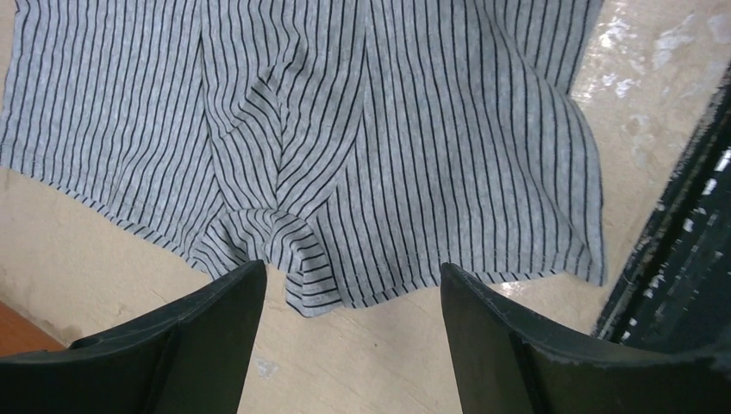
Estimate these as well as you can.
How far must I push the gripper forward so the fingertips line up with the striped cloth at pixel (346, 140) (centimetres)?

Approximately 8.7 centimetres.

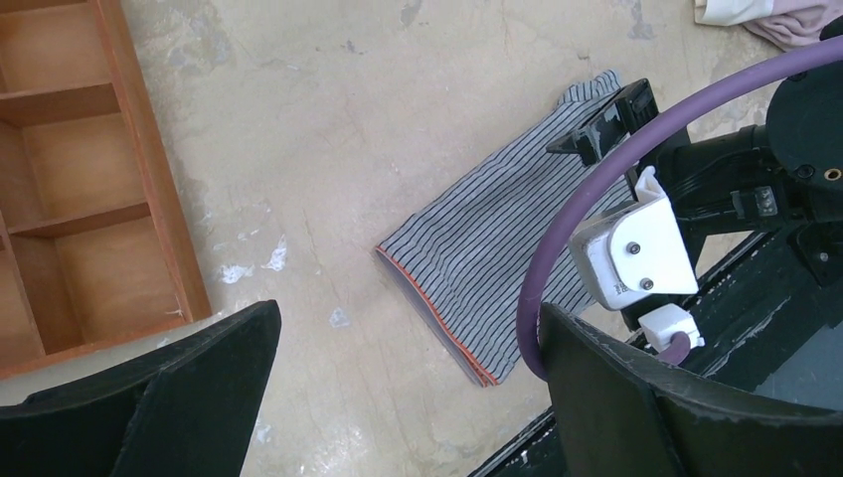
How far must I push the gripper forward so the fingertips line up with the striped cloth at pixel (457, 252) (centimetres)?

Approximately 16.7 centimetres.

